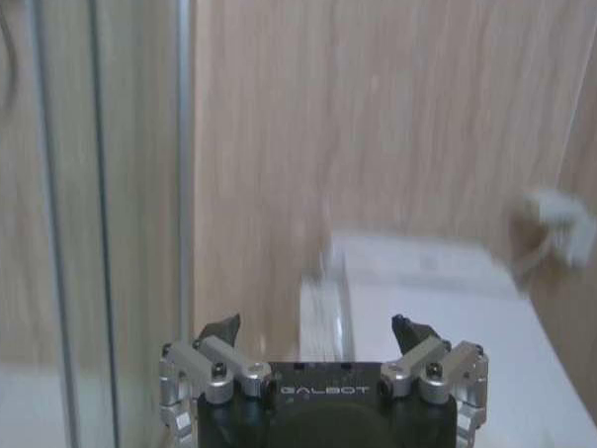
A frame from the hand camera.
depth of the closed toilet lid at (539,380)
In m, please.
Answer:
0.526
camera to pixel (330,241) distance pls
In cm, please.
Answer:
80.4
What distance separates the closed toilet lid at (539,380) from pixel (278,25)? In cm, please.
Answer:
79.5
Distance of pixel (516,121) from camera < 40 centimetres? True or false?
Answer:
False.
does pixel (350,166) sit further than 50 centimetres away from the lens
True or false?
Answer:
True.
